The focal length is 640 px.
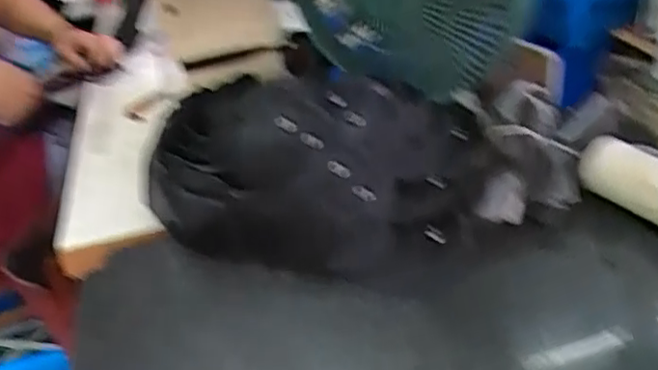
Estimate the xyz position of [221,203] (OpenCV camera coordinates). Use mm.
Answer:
(-96, 17, 567)

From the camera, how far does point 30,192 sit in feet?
3.722

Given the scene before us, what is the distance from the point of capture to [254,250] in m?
0.604

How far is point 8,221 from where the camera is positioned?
1.128 meters

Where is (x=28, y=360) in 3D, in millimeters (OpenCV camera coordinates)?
(-497, 291, 1055)

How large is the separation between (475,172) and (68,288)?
464 mm

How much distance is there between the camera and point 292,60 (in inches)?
37.99

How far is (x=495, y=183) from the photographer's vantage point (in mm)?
536

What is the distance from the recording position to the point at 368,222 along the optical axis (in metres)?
0.530

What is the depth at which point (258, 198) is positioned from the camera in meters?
0.561

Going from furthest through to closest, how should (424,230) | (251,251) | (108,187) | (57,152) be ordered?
(57,152)
(108,187)
(251,251)
(424,230)

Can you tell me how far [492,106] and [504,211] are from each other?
0.492ft

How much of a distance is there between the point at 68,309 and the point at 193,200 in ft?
0.932

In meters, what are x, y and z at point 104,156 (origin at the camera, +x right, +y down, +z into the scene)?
(-0.378, -0.048, 1.076)

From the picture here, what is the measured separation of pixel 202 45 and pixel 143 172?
1.086ft

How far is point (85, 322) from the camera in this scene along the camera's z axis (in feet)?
2.421

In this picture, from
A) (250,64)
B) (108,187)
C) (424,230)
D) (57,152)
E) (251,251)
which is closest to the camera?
(424,230)

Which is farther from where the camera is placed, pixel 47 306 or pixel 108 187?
pixel 108 187

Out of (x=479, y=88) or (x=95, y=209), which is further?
(x=95, y=209)

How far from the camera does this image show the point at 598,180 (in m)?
0.556

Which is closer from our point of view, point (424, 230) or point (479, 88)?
point (424, 230)

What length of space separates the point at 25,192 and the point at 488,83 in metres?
0.865

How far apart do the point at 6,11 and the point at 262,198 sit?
1.384m
